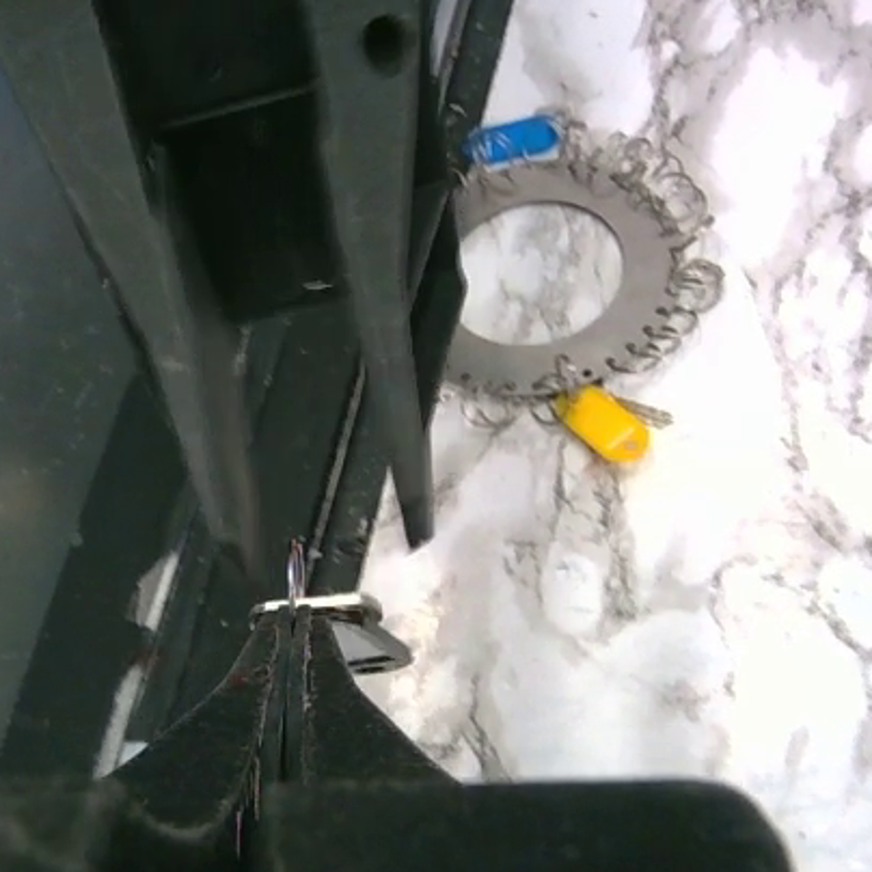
If someone blew on the yellow tag @ [601, 424] from the side facing away from the middle of the photo, which way would it drift in the image, right or left?
A) right
B) left
B
Taking max over x of the image's centre point and the yellow tag @ [601, 424], which would be picked, the centre or the object?
A) the centre
B) the object
B
